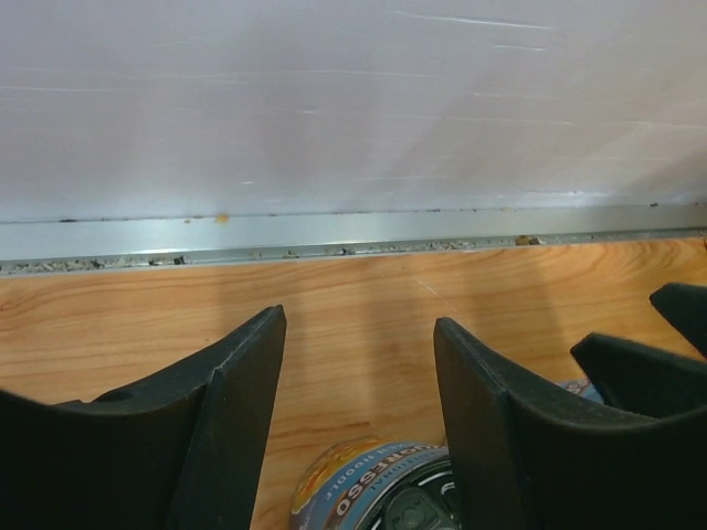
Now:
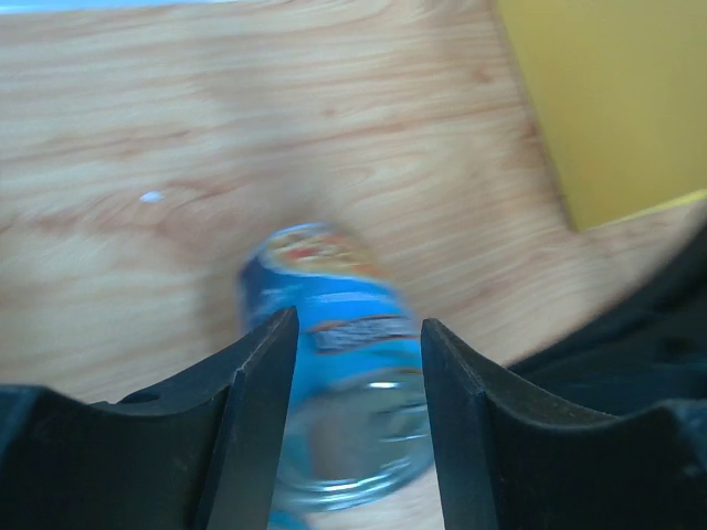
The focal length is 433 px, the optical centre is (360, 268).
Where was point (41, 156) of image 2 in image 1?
hidden
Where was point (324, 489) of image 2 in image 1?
out of view
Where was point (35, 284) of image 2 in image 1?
out of view
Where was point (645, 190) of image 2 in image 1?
out of view
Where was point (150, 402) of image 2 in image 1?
on the gripper
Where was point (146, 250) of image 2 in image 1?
out of view
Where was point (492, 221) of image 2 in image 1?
out of view
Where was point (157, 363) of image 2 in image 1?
out of view
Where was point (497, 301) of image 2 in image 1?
out of view
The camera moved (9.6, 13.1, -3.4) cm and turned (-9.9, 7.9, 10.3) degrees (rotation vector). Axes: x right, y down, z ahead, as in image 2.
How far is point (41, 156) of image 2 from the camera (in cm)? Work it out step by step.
Match in image 1: hidden, so can't triangulate
Depth ≈ 24.6 cm
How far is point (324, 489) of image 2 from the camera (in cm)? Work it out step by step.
Match in image 1: out of view, so can't triangulate
Depth ≈ 16.7 cm
